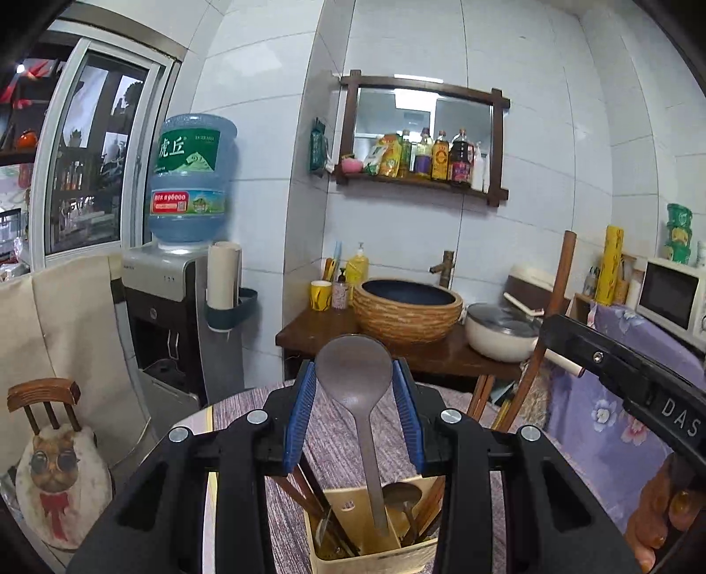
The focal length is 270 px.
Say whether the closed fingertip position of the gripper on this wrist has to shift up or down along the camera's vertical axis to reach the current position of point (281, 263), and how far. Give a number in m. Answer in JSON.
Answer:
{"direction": "up", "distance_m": 0.138}

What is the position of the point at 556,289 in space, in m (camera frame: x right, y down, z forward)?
(0.108, -0.004, 0.116)

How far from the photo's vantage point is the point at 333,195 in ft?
3.716

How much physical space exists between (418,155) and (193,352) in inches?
41.26

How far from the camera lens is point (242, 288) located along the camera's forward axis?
831 mm

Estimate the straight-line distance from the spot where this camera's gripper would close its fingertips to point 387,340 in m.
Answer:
0.712

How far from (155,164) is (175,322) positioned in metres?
0.465

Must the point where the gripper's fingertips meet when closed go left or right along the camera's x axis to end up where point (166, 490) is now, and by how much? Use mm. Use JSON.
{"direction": "left", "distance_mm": 46}

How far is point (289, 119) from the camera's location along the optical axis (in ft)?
2.291

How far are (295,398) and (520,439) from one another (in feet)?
0.248

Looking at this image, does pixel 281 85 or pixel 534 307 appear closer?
pixel 281 85

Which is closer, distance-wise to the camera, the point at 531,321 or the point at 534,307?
the point at 531,321

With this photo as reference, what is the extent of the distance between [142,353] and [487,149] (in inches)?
61.82

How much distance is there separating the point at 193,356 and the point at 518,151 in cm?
148.7

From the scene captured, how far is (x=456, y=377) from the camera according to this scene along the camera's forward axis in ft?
2.555

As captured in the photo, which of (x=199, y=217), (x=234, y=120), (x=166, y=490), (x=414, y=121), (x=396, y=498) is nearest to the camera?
(x=166, y=490)

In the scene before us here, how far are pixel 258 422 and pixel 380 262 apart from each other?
112.0 cm

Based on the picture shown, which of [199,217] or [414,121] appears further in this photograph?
[414,121]

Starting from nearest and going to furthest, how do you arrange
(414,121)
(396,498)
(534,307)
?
(396,498) → (534,307) → (414,121)

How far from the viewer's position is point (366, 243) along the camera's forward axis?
115.9 centimetres

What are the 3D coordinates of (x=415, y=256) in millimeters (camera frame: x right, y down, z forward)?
(266, -174, 1136)

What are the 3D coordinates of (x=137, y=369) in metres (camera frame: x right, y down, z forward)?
(-0.775, 0.259, 0.711)

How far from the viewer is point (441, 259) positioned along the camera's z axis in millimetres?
1119

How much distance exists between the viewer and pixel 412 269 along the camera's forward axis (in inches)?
45.29

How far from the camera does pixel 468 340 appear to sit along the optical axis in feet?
2.711

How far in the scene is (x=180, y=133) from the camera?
51.7 cm

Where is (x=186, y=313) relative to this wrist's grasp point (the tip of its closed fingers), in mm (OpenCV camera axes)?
(-435, 8, 479)
